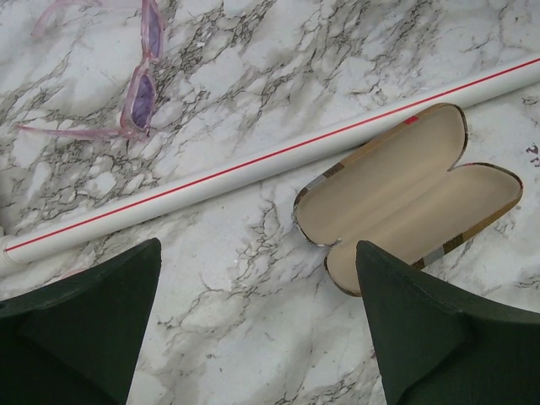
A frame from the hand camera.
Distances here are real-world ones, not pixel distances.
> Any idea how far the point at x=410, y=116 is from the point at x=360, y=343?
approx. 19.4 cm
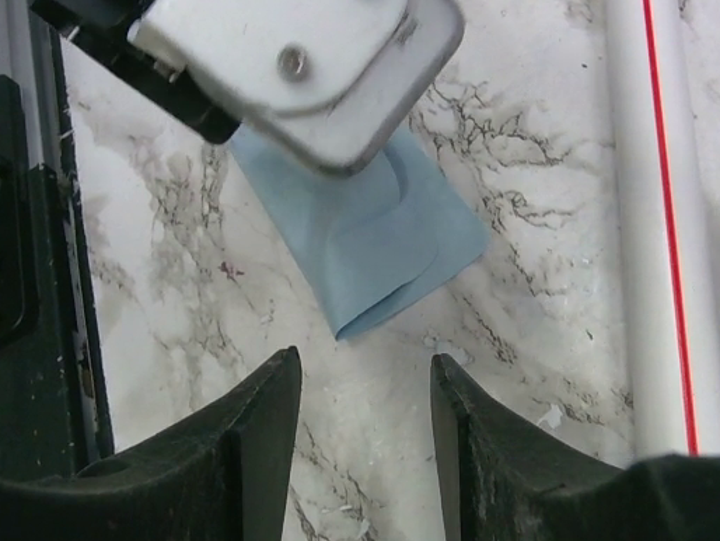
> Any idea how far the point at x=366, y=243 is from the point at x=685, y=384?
approx. 13.1 cm
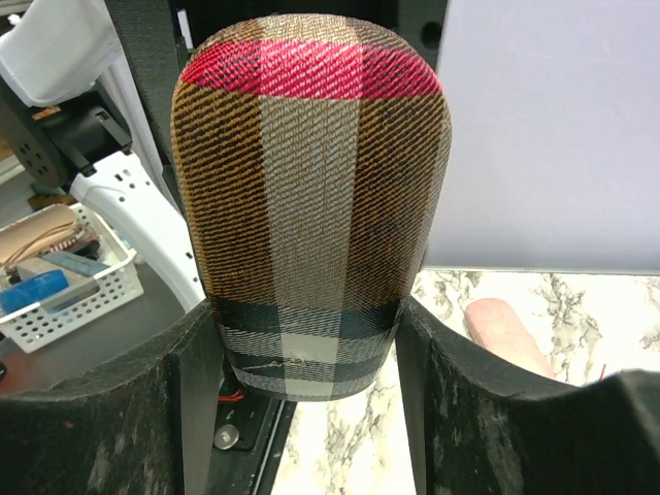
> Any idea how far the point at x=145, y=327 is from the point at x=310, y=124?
approx. 66.4 cm
